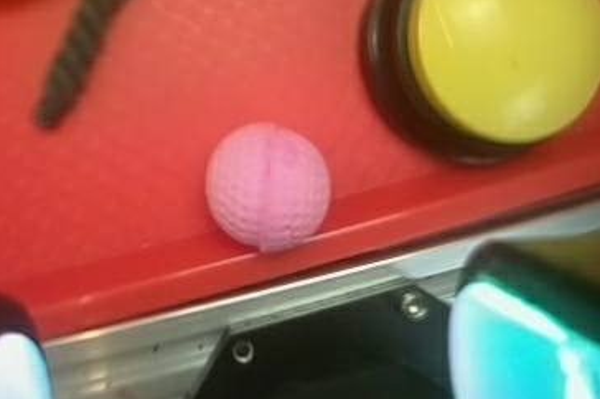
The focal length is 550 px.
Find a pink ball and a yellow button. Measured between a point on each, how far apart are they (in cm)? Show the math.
Pink ball: pixel (267, 175), depth ≈ 16.7 cm
Yellow button: pixel (508, 35), depth ≈ 16.9 cm
Gap across the image ≈ 8.8 cm
Depth gap = 16.9 - 16.7 = 0.2 cm
Distance = √(gap across the image² + depth gap²) = √(8.8² + 0.2²) = 8.8 cm
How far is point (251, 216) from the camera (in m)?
0.168
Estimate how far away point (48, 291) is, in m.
0.182
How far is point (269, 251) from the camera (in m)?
0.177
